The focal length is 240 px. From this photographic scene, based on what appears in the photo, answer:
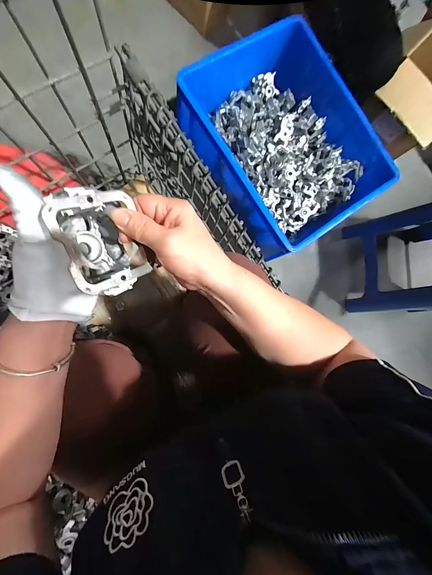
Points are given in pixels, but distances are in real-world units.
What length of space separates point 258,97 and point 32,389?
3.110 feet

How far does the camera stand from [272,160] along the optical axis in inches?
25.86

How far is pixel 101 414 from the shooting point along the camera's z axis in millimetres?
301

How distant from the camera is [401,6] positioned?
1.036 metres

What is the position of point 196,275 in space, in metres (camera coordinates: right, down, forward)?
(-0.017, -0.011, 0.217)

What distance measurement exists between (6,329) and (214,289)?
0.177m

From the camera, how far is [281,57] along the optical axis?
2.336 feet

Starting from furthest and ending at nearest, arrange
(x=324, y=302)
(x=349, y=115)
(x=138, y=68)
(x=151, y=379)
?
(x=324, y=302) → (x=349, y=115) → (x=151, y=379) → (x=138, y=68)

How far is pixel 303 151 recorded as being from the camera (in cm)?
76.3

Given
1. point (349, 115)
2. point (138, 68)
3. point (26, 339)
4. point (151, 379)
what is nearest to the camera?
point (26, 339)

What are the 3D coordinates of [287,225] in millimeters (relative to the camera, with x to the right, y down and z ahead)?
(199, -173, 676)

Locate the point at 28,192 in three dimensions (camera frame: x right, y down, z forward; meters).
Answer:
(-0.136, -0.069, 0.175)

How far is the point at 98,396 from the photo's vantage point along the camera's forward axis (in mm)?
305

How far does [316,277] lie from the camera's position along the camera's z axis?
930 millimetres

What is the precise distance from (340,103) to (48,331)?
93.5cm

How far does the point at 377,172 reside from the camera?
0.700 m

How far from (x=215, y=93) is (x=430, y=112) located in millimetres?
598

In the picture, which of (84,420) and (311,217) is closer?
(84,420)

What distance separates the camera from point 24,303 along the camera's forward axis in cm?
19.2

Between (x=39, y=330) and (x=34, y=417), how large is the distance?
79mm

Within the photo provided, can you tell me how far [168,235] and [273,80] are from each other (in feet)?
2.664

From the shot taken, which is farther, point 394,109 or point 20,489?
point 394,109
